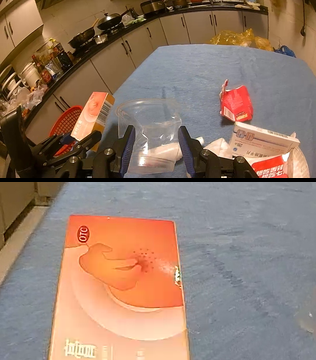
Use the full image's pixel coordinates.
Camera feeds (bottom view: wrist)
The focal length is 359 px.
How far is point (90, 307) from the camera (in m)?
0.120
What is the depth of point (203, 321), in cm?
22.7
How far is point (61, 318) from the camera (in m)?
0.116
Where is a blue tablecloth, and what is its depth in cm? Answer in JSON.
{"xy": [243, 226], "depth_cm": 32.6}
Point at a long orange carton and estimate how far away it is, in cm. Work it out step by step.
Position in the image: (121, 342)
Edge pixels: (49, 348), (190, 356)
Size in pixels = √((190 − 49)² + (356 − 348)²) = 141 px
Physical size ≈ 4.5 cm
Depth = focal length × physical size ÷ size in pixels = 359 × 4.5 ÷ 141 = 11.5 cm
